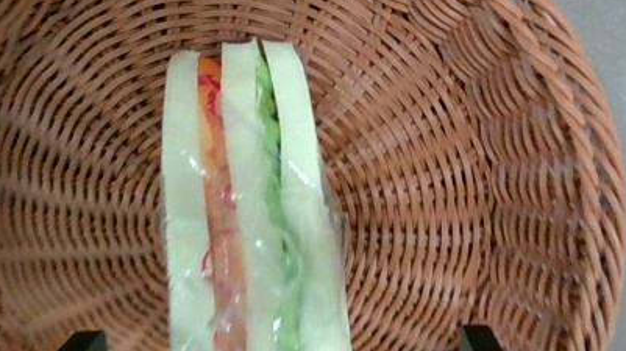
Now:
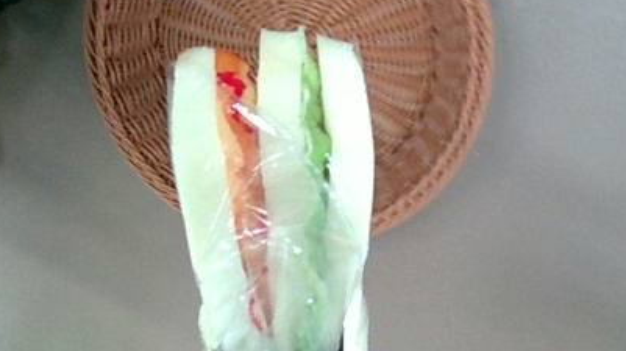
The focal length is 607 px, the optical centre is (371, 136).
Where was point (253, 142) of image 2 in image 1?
moved
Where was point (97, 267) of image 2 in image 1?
out of view
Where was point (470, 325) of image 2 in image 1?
out of view
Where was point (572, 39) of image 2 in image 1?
out of view
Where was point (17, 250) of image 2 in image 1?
out of view
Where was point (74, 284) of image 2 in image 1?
out of view
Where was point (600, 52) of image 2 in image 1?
out of view
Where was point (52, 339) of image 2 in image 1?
out of view
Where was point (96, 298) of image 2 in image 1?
out of view
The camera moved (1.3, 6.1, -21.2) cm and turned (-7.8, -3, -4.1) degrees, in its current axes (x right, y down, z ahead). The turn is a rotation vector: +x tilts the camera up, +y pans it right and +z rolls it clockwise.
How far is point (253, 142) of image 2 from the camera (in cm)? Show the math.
Match in image 1: it moved, so can't triangulate
Depth: about 14.3 cm
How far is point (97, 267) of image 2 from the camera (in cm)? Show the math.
Match in image 1: out of view, so can't triangulate
Depth: about 55.6 cm
